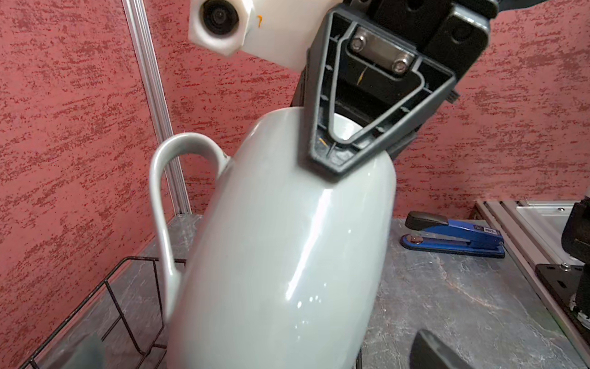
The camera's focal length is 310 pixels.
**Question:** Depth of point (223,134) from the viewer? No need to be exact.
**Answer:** ~77 cm.

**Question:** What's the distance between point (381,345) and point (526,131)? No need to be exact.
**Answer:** ~50 cm.

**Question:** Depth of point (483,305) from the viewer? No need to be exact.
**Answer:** ~49 cm.

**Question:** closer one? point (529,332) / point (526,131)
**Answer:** Point (529,332).

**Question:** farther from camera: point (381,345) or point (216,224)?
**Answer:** Point (381,345).

